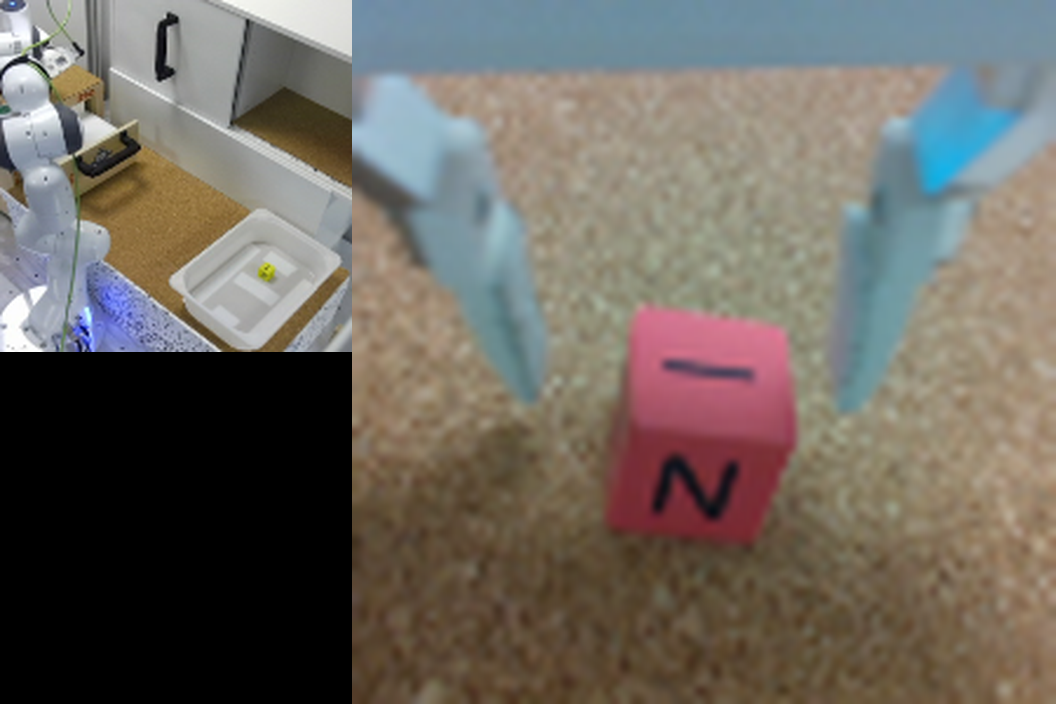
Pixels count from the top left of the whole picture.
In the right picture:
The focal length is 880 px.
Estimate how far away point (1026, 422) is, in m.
0.24
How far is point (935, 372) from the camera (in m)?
0.25
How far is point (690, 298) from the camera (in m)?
0.25
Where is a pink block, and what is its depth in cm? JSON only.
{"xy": [707, 439], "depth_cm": 17.1}
